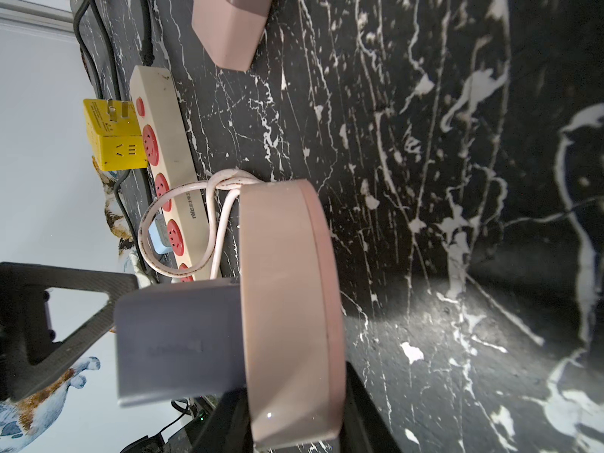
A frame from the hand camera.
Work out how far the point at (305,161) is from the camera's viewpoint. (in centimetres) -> 14.6 centimetres.
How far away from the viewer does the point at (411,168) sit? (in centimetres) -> I'd say 10.7 centimetres.
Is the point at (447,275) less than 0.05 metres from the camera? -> No
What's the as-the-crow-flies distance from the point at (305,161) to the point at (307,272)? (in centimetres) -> Roughly 9.1 centimetres.
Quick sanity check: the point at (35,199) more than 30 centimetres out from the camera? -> Yes
